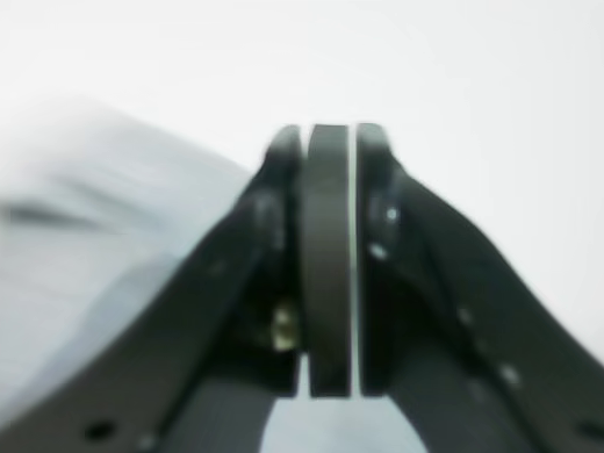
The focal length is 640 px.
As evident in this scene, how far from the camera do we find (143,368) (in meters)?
0.069

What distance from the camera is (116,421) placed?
6.2 centimetres

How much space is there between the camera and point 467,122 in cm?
23.2

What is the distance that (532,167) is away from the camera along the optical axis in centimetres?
23.5

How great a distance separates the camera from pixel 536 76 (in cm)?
24.2

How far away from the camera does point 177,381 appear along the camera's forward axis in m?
0.067
